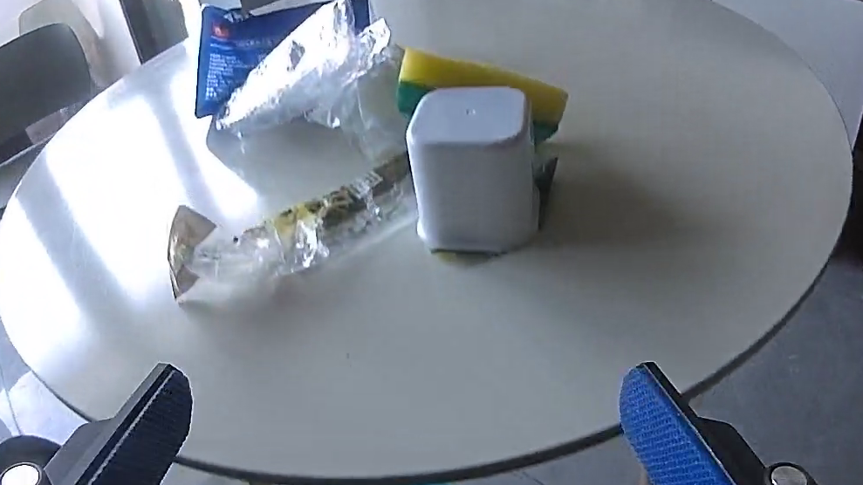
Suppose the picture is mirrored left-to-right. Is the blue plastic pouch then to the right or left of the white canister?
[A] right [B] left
A
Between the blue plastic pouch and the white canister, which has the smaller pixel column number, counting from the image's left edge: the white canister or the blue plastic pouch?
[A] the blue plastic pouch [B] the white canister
A
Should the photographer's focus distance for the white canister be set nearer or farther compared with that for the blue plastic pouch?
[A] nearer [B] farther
A
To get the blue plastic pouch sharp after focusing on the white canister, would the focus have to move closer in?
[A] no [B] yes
A
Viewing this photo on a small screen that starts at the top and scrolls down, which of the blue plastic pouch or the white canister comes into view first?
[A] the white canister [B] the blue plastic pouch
B
